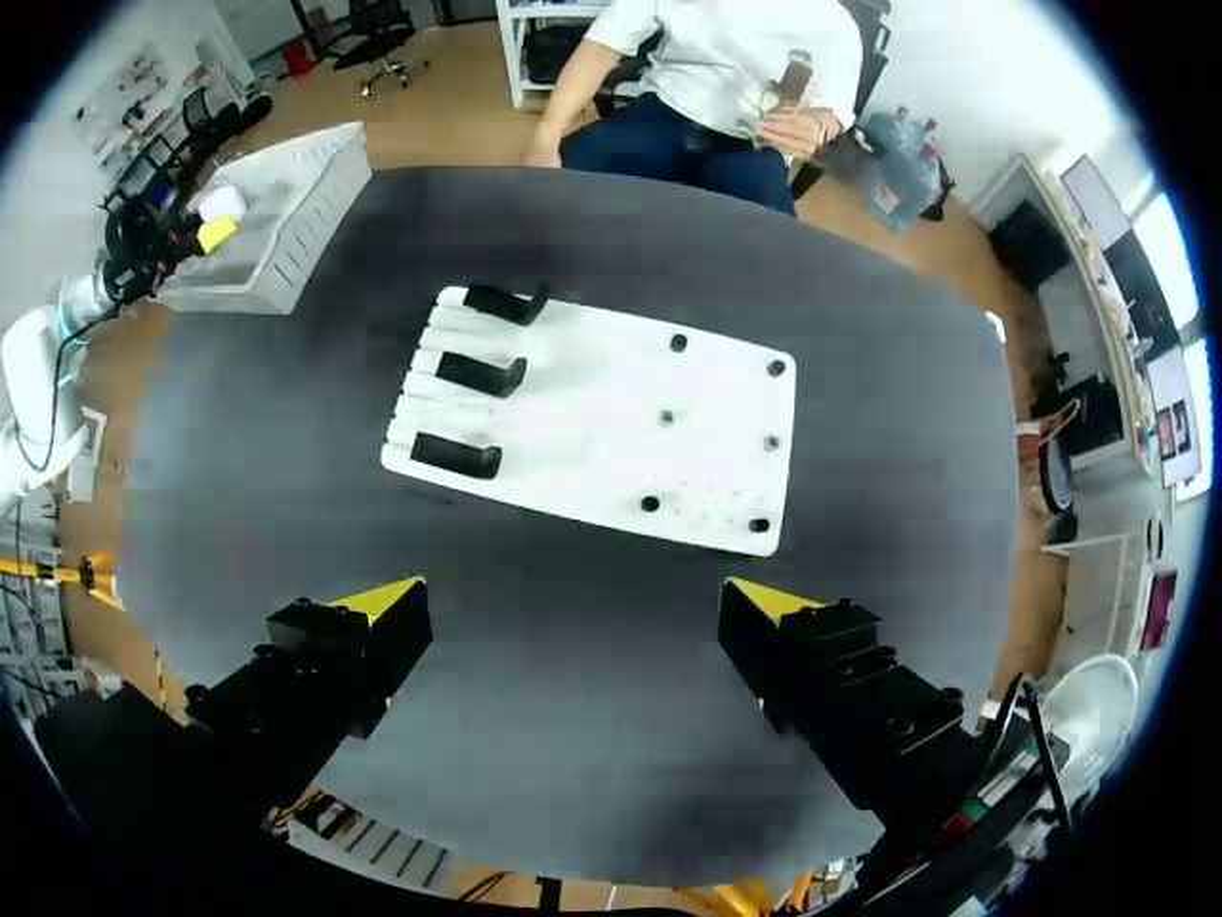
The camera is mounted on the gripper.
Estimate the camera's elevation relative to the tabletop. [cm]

approx. 27.8 cm

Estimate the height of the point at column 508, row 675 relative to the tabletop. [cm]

approx. 0.0 cm

